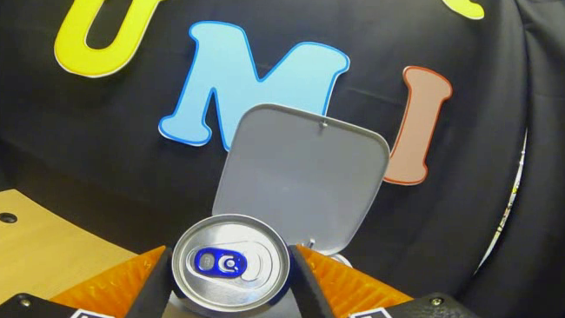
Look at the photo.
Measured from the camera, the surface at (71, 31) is 0.460 m away.
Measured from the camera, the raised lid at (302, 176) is 0.330 m away.
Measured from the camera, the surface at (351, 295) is 0.099 m away.
